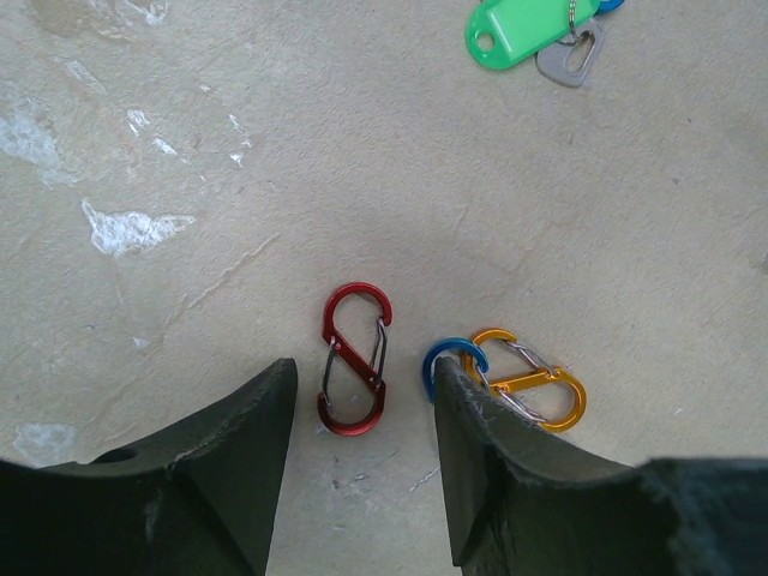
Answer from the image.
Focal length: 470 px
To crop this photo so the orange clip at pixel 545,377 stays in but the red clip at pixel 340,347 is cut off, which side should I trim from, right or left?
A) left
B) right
A)
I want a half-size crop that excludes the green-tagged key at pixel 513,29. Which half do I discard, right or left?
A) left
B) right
B)
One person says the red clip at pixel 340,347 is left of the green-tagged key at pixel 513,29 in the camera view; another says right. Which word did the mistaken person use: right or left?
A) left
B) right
B)
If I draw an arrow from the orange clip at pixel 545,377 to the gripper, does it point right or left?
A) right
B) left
B)
